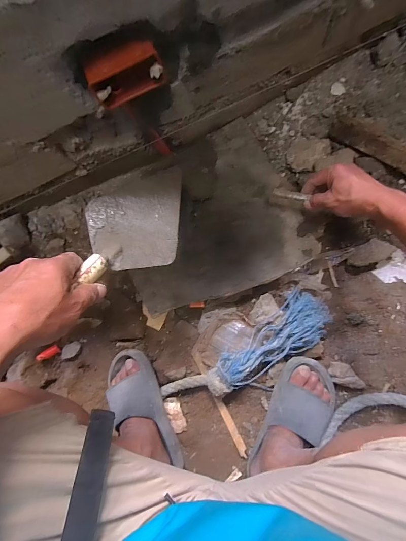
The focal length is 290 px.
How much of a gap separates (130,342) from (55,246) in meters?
0.289

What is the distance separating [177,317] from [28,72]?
1.671 feet

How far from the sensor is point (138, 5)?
33.3 cm

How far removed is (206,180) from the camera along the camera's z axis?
0.641 metres

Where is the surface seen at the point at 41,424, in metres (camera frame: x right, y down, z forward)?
(-0.178, 0.169, 0.320)

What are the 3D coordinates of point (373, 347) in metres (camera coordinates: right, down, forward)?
(0.351, 0.159, 0.599)

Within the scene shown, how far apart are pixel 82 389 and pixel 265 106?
77.5 cm

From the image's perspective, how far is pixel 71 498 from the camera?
31.8cm

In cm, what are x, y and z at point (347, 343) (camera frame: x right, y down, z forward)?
(30.3, 15.4, 61.0)

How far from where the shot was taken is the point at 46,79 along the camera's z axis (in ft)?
1.259

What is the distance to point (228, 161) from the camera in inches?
25.63

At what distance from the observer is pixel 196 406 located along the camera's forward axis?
654 mm

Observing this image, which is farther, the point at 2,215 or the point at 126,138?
the point at 2,215

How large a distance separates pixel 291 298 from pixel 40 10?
0.574 metres

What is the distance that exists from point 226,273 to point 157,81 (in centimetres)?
37.6

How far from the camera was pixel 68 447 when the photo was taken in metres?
0.330

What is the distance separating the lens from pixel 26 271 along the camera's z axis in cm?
28.8

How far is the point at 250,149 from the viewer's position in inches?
25.62

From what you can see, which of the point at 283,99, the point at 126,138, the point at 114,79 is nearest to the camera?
the point at 114,79

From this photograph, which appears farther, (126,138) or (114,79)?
(126,138)

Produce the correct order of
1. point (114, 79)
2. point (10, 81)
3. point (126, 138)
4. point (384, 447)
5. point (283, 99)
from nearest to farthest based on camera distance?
point (384, 447)
point (10, 81)
point (114, 79)
point (126, 138)
point (283, 99)

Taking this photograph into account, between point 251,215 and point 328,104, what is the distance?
28.8cm

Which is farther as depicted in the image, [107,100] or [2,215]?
[2,215]
